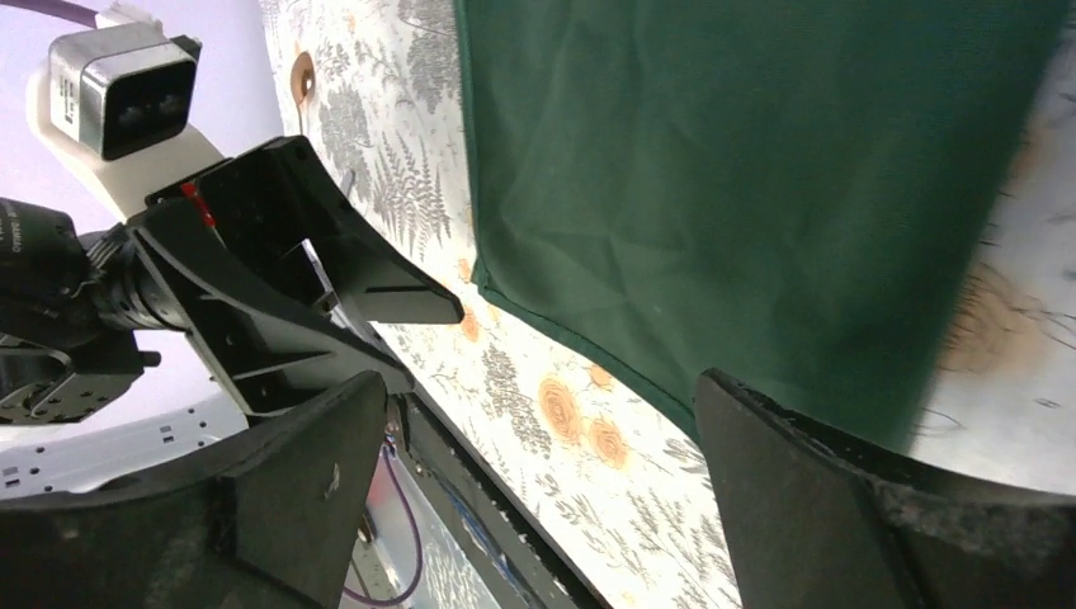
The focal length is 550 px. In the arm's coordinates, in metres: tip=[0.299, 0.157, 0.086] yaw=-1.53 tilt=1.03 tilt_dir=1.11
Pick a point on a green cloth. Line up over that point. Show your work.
Green cloth: pixel (741, 152)
Spot straight below the gripper: (728, 307)
Offset right in the picture ≈ -0.004 m
Offset up in the picture ≈ 0.052 m
Picture right, in the arm's axes = (cos(yaw), sin(yaw)) = (cos(-1.53), sin(-1.53)) = (0.041, -0.999)
Picture up, in the arm's axes = (-sin(yaw), cos(yaw)) = (0.999, 0.041)
Move = offset right × picture right + offset up × picture up = -0.004 × (0.041, -0.999) + 0.052 × (0.999, 0.041) = (0.052, 0.006) m
Target = tip + move = (0.299, 0.157) + (0.052, 0.006) = (0.351, 0.163) m
Distance to move = √(0.052² + 0.006²) = 0.052 m
Lined up before moving (within 0.02 m)? 0.052 ≥ 0.02, so no
